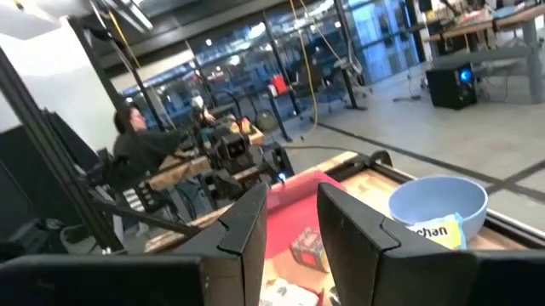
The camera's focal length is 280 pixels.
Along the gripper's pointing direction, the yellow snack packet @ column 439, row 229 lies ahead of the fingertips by 223 mm.
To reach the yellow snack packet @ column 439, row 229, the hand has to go right.
